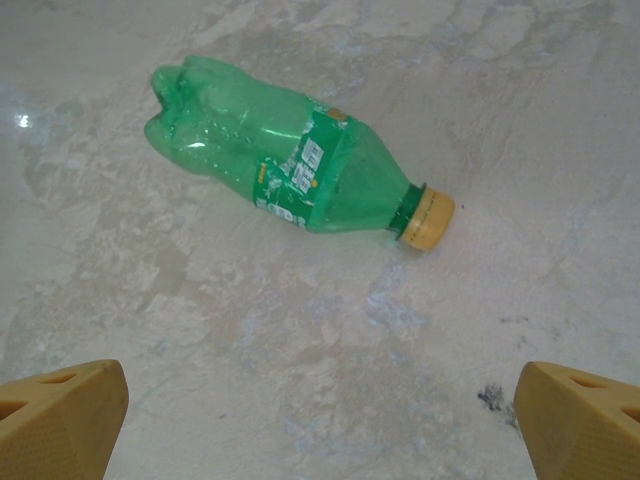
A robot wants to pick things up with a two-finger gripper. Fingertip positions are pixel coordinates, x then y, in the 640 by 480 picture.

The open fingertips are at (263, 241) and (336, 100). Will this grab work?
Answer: Yes

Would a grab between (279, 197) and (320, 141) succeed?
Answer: No

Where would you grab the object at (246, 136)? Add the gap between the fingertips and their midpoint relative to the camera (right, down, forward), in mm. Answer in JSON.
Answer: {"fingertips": [[262, 235], [338, 106]], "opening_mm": 81, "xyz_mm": [-9, -36, 208]}

